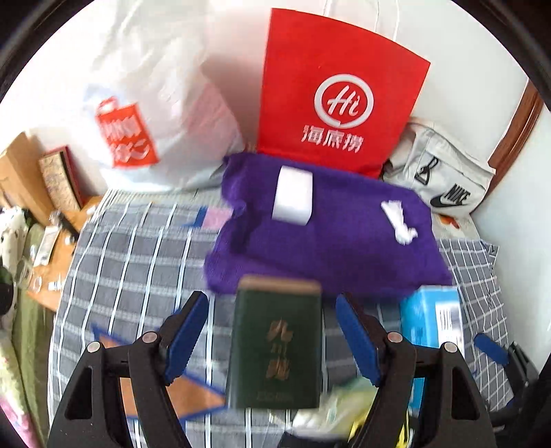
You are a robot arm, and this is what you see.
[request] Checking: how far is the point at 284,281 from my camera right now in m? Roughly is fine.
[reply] 0.19
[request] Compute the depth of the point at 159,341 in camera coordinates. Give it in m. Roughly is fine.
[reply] 0.07
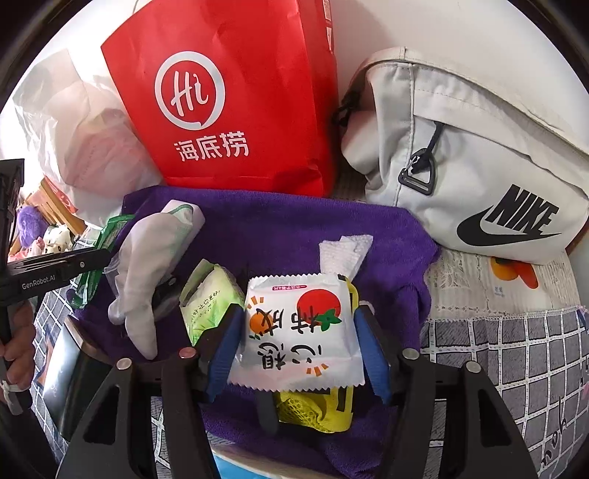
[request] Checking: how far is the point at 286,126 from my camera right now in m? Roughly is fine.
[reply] 0.17
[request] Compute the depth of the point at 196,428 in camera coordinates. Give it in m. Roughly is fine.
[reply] 0.04
